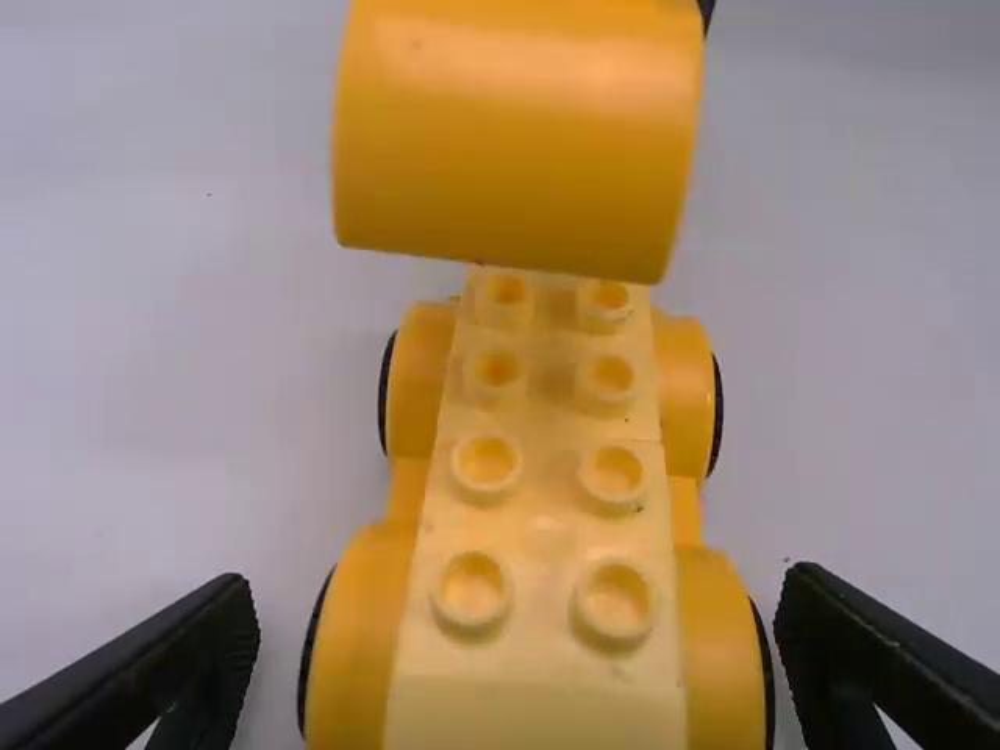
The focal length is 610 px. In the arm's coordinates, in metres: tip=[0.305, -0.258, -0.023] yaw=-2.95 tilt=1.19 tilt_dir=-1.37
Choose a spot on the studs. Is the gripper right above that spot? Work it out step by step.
Studs: at (472, 589)
Spot straight below the gripper: (516, 602)
Gap right in the picture ≈ -0.004 m
Gap up in the picture ≈ -0.008 m (measured in the arm's xy plane; from this camera angle, the point appears above the landing spot)
Picture right, in the arm's axes = (cos(yaw), sin(yaw)) = (cos(-2.95), sin(-2.95)) = (-0.982, -0.190)
Picture up, in the arm's axes = (-sin(yaw), cos(yaw)) = (0.190, -0.982)
Move = gap right × picture right + gap up × picture up = -0.004 × (-0.982, -0.190) + (-0.008) × (0.190, -0.982) = (0.002, 0.009) m
New position = tip + move = (0.305, -0.258) + (0.002, 0.009) = (0.307, -0.249) m
Distance to move = √(0.002² + 0.009²) = 0.009 m
Lined up (within 0.02 m)? 0.009 < 0.02, so yes
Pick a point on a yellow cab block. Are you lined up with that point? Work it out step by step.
Yellow cab block: at (514, 139)
Spot straight below the gripper: (516, 602)
Gap right in the picture ≈ 0.003 m
Gap up in the picture ≈ 0.017 m
Picture right, in the arm's axes = (cos(yaw), sin(yaw)) = (cos(-2.95), sin(-2.95)) = (-0.982, -0.190)
Picture up, in the arm's axes = (-sin(yaw), cos(yaw)) = (0.190, -0.982)
Move = gap right × picture right + gap up × picture up = 0.003 × (-0.982, -0.190) + 0.017 × (0.190, -0.982) = (0.000, -0.017) m
New position = tip + move = (0.305, -0.258) + (0.000, -0.017) = (0.305, -0.275) m
Distance to move = √(0.000² + (-0.017)²) = 0.017 m
Lined up (within 0.02 m)? 0.017 < 0.02, so yes
